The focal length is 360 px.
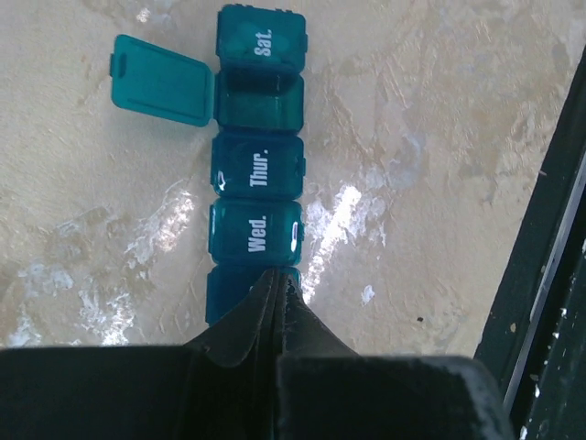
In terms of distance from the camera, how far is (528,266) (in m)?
0.207

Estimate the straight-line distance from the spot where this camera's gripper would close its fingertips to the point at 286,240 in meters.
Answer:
0.018

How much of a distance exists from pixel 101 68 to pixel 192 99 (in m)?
0.057

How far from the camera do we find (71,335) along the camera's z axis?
0.156m

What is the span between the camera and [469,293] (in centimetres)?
19.6

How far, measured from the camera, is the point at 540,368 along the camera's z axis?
20.0cm

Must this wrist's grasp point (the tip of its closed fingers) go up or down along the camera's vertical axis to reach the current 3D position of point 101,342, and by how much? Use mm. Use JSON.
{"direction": "down", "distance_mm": 29}

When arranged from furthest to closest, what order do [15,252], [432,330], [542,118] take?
[542,118] → [432,330] → [15,252]

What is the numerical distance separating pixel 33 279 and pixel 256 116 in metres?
0.121

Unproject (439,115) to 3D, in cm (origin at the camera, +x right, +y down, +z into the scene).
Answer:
(7.9, -6.0, 19.9)

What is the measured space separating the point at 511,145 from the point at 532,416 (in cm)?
15.3

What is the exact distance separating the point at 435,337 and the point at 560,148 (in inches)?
5.52

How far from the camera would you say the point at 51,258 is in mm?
156

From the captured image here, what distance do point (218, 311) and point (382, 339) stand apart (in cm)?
8.8

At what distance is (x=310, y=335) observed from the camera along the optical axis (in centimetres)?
8.4

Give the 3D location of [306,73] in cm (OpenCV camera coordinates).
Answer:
(0.4, -7.7, 18.5)

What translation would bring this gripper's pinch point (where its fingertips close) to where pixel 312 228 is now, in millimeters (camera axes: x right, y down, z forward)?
(15, -21, 33)

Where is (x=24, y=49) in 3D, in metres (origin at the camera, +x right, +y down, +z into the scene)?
(-0.124, -0.078, 0.159)

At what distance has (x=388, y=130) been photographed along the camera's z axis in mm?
193

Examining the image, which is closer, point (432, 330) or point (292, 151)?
point (292, 151)

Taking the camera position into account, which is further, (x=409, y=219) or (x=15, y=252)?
(x=409, y=219)

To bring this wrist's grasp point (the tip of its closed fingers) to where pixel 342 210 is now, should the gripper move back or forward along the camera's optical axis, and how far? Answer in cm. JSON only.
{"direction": "forward", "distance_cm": 3.6}

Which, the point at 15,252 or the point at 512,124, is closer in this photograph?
the point at 15,252

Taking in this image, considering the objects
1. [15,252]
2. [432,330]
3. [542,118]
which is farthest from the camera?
[542,118]

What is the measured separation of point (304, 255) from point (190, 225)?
5.7cm

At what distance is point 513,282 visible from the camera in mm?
204

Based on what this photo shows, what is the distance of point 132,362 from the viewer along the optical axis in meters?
0.033
